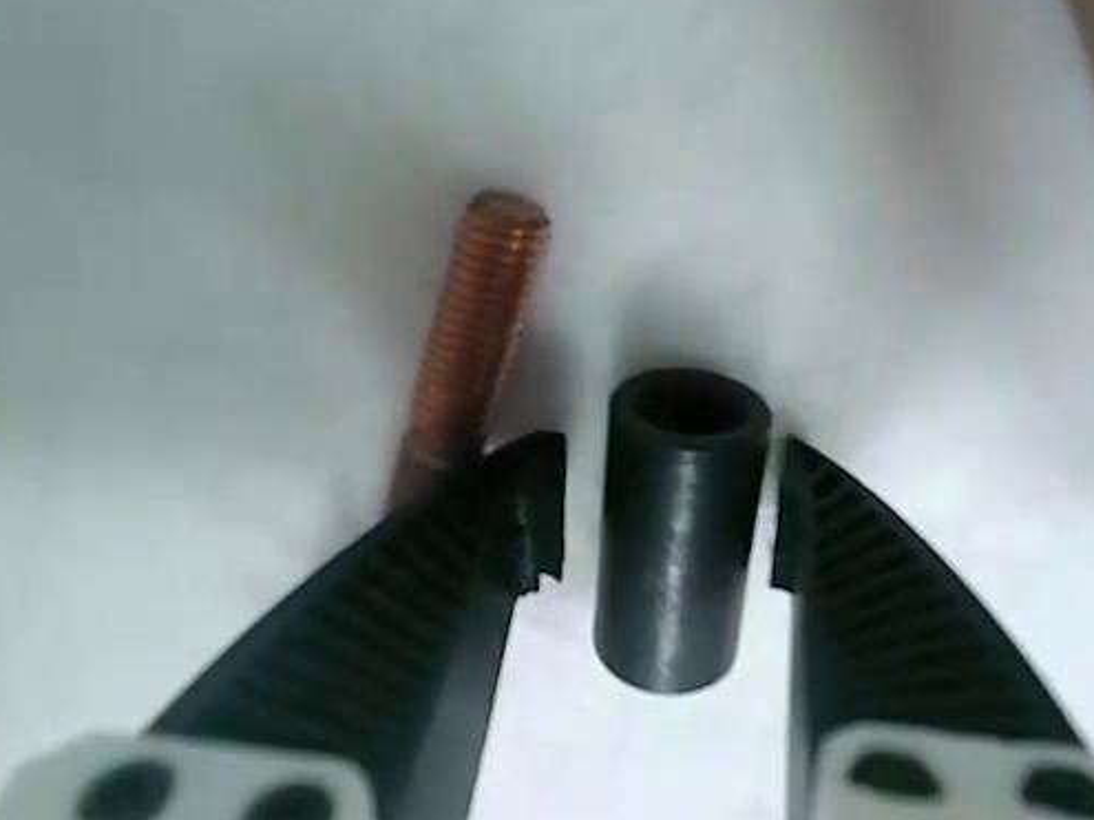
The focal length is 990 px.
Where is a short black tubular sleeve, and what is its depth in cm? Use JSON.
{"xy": [679, 540], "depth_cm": 12.0}
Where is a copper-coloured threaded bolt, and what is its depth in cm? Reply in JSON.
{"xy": [478, 317], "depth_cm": 11.3}
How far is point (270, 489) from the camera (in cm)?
13.2
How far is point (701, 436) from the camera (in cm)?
11.6
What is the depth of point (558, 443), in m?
0.128
